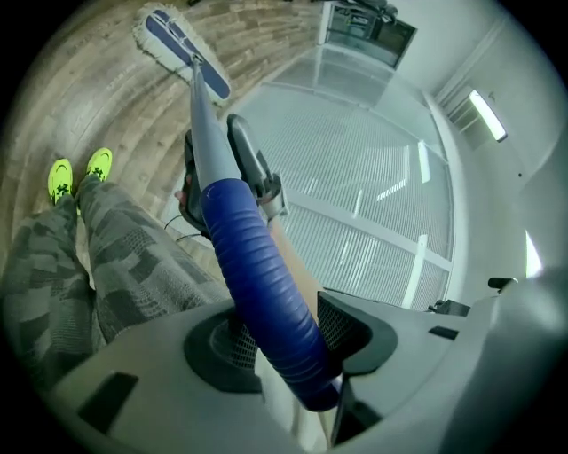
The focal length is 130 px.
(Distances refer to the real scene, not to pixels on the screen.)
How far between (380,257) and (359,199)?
1.419 feet

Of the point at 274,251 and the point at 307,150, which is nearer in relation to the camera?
the point at 274,251

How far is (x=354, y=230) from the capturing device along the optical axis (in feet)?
2.748

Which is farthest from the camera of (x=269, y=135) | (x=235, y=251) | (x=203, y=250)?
(x=269, y=135)

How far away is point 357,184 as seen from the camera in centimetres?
89.5

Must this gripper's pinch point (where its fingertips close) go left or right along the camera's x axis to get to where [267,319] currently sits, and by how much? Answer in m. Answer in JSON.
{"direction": "left", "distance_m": 0.018}

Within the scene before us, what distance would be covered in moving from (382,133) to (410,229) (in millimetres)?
958

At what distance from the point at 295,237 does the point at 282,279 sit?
0.766m

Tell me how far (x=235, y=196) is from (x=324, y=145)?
1126mm

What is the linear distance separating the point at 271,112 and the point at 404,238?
5.120 ft

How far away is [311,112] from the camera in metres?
1.019

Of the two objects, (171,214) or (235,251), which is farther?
(171,214)

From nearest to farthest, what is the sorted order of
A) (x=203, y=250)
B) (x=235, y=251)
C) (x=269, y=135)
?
(x=235, y=251)
(x=203, y=250)
(x=269, y=135)

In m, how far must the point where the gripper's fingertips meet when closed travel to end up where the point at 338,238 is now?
0.783

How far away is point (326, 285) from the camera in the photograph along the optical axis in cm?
77.8

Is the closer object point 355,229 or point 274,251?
point 274,251

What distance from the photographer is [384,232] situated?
32.77 inches

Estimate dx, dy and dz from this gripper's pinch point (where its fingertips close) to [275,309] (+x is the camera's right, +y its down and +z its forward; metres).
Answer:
(-0.014, -0.013, -0.051)

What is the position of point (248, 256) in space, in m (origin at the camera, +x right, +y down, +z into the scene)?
(-0.019, 0.014, 0.064)

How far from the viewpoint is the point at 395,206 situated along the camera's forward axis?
87.2 cm

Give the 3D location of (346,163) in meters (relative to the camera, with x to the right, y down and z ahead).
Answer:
(0.445, -0.490, 0.925)

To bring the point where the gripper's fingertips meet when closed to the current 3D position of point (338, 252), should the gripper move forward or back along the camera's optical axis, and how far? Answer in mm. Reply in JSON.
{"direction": "forward", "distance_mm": 703}

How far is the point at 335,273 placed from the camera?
2.594 feet

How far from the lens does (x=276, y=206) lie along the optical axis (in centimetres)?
21.3

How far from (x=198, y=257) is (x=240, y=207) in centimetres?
96.3

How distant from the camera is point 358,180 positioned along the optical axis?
2.959ft

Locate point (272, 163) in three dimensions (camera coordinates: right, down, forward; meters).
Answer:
(-0.113, -0.467, 0.919)
